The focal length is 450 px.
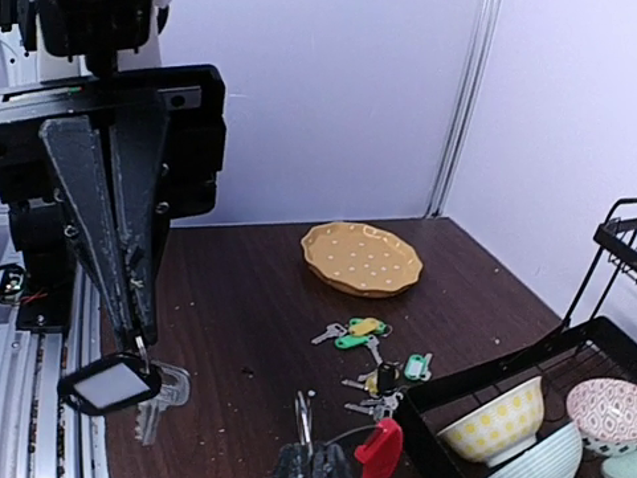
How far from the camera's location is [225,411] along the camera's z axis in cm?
43.7

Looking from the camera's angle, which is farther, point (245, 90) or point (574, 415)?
point (245, 90)

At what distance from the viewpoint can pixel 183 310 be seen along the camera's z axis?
55.6cm

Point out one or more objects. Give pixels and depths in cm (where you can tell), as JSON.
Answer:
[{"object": "black-framed white tag", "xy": [111, 384], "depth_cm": 12.7}, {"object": "silver key", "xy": [160, 399]}, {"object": "yellow plate", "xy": [362, 260], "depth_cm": 72.1}]

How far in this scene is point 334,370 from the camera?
20.42 inches

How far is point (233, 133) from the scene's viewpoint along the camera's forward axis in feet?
2.48

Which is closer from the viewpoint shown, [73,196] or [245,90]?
[73,196]

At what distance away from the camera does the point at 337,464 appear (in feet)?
0.27

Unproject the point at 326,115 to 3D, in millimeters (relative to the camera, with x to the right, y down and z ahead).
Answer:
(15, -226, 804)

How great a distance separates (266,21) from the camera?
0.67m

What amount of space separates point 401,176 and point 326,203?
177mm

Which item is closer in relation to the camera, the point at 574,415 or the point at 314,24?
the point at 574,415

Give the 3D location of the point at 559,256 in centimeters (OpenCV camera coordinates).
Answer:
(41.7, 3.3, 70.3)

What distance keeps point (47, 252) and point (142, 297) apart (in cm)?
45.6

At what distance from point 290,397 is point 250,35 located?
551mm

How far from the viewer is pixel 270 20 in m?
0.67

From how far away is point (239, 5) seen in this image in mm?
642

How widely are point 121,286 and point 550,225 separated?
756mm
